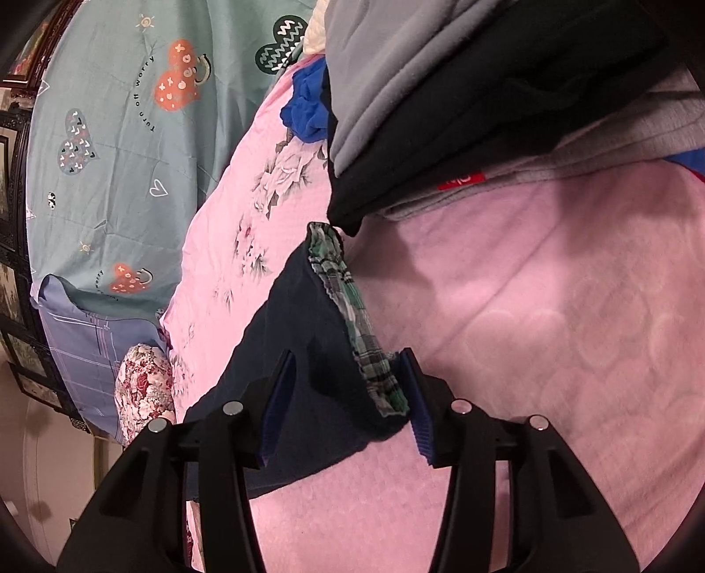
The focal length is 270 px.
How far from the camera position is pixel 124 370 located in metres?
0.66

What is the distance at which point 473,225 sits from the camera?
0.393ft

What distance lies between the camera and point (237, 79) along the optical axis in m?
0.39

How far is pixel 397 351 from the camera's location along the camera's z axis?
0.436ft

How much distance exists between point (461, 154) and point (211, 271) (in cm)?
50.7

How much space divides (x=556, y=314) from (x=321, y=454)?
0.14 metres

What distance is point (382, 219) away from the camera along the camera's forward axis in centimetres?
17.2

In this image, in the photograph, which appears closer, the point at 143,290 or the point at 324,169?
the point at 324,169

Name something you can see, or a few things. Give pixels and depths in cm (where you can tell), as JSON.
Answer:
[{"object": "pants", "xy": [300, 318]}, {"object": "blue garment", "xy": [309, 110], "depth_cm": 27.5}]

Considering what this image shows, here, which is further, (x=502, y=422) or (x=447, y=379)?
(x=447, y=379)

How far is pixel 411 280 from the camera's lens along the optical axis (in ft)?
0.46

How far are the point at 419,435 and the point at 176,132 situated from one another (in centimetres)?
63.1

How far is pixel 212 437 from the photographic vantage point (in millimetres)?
61

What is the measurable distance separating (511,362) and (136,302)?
1010 millimetres

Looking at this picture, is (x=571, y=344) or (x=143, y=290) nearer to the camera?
(x=571, y=344)

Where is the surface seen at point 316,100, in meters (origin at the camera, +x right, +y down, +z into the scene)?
(-0.040, -0.229, 0.274)

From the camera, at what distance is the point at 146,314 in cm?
72.9

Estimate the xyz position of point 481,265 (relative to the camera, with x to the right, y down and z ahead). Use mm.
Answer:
(59, -10, 112)
